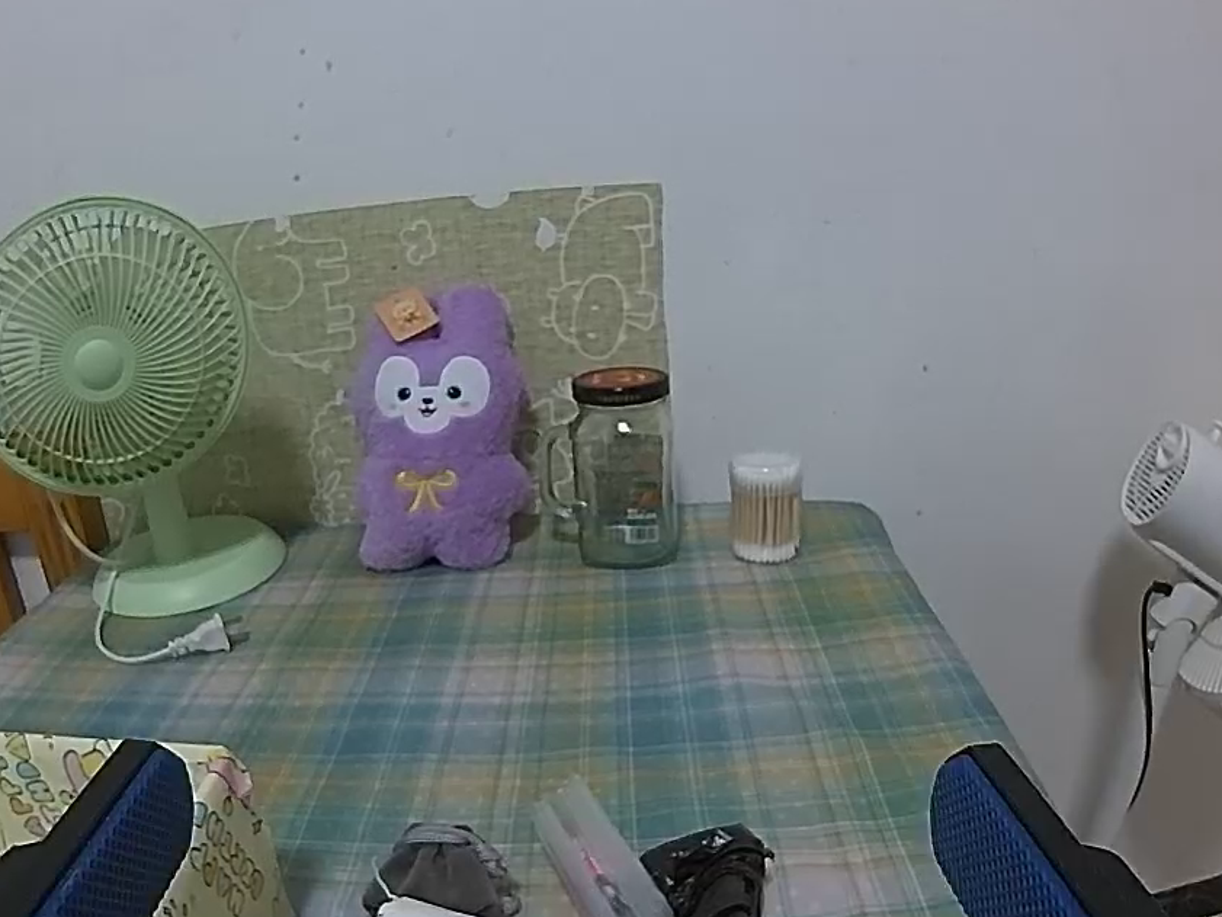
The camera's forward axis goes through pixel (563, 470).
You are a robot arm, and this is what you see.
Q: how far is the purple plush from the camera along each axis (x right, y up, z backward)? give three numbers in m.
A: (-0.090, 0.010, -0.677)
